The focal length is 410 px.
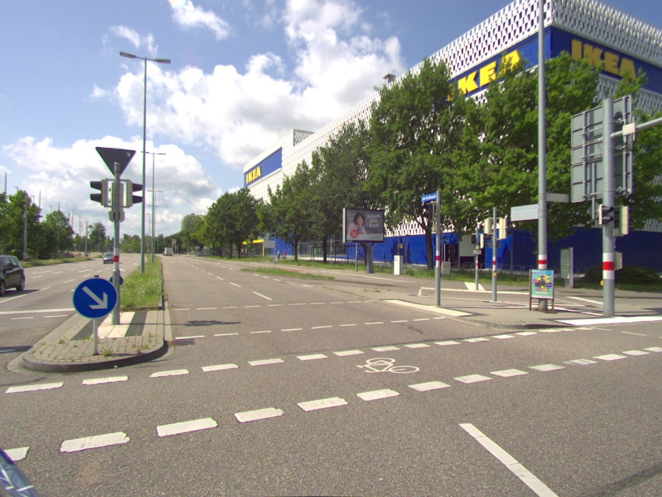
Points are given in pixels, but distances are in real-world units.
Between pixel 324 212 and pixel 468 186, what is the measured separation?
70.1ft

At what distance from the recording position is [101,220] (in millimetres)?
8858

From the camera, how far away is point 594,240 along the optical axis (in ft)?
147

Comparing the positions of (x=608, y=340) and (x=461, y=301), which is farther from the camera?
(x=461, y=301)

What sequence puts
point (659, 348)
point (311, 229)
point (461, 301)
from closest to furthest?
point (659, 348) → point (461, 301) → point (311, 229)

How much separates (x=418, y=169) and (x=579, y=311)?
19446mm

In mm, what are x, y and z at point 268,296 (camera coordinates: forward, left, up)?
(19062, 2894, -2171)

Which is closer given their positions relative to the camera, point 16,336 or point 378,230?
point 16,336

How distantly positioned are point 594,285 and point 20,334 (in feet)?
110

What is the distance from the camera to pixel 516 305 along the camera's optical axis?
18.4 metres

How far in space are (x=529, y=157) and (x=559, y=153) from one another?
15.9 feet

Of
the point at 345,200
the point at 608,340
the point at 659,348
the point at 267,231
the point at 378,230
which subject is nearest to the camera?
the point at 659,348

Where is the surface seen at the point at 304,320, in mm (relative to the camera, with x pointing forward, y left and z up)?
(11571, 752, -1969)

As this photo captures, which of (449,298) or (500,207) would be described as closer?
(449,298)

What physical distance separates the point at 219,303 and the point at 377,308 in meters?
6.03

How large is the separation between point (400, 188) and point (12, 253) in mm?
58876

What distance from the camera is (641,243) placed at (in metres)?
48.9

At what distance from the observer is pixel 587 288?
96.9ft

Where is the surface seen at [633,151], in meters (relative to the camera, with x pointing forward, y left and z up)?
(12.31, -8.83, 2.74)

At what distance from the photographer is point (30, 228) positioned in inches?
2379

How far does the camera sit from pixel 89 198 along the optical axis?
8.80 metres

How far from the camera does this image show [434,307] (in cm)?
1560

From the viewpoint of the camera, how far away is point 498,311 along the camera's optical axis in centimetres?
1470
